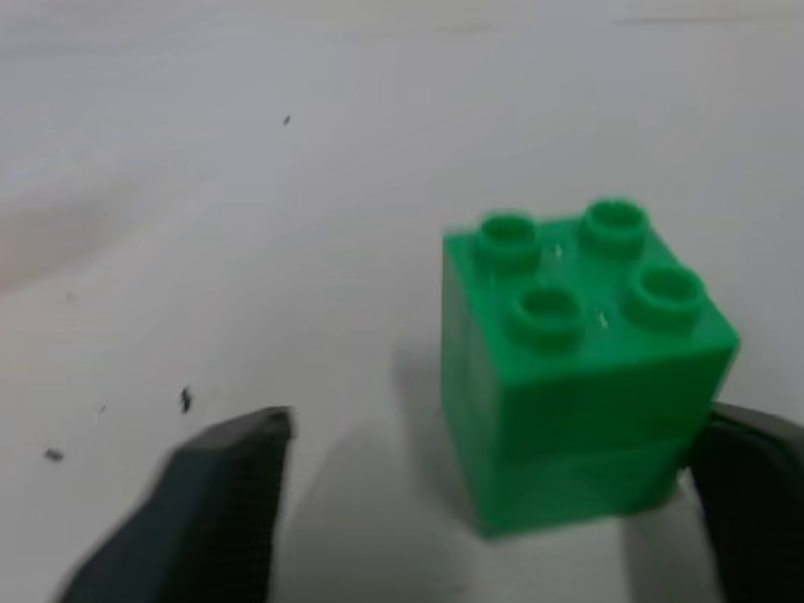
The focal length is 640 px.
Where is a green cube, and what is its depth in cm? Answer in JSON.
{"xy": [584, 365], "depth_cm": 7.7}
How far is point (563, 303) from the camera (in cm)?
8.1
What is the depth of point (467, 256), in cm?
9.1
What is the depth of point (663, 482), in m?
0.098
